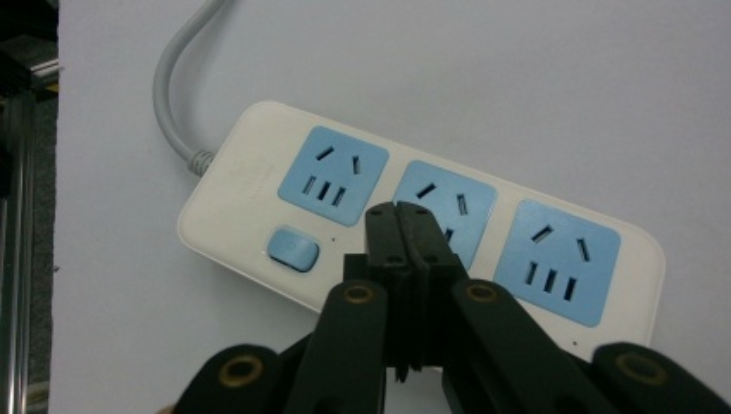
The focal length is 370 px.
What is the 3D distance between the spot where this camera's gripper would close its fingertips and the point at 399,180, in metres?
0.031

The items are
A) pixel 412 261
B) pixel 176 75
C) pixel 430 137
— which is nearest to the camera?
pixel 412 261

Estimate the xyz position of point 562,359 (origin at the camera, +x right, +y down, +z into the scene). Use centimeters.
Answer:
(2.9, 2.2, 5.4)

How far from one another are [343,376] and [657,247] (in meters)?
0.122

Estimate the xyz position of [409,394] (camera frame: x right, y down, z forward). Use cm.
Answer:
(1.7, 7.0, 13.9)

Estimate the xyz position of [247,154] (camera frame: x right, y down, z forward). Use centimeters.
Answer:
(-4.7, -2.1, 15.0)

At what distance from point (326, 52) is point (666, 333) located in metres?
0.197

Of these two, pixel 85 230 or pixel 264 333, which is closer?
pixel 264 333

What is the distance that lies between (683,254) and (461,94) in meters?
0.114

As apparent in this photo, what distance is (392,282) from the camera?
0.251ft

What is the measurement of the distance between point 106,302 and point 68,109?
0.385ft

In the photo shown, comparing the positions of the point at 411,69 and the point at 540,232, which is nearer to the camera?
the point at 540,232

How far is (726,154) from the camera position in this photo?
15.8 centimetres

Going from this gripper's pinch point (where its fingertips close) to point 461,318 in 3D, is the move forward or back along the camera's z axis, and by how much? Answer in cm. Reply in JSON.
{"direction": "back", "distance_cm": 4.6}

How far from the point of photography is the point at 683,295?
0.141m

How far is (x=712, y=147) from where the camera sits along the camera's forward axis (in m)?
0.160

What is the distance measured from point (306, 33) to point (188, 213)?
0.123 meters

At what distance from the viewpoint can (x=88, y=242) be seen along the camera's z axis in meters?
0.177

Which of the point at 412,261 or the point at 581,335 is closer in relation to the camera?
the point at 412,261

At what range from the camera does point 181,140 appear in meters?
0.171

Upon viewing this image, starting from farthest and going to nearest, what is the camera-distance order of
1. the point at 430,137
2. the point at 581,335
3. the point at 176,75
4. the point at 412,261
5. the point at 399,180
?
the point at 176,75, the point at 430,137, the point at 399,180, the point at 581,335, the point at 412,261

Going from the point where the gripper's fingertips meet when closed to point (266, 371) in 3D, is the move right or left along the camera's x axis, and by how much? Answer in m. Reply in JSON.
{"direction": "left", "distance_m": 0.025}

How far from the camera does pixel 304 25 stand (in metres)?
0.210

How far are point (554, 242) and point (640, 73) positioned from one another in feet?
0.373

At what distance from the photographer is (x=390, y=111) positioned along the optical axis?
18.4 cm

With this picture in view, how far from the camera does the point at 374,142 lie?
0.480 feet

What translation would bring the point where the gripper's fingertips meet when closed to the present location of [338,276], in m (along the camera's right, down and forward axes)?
(-0.019, 0.018, 0.017)
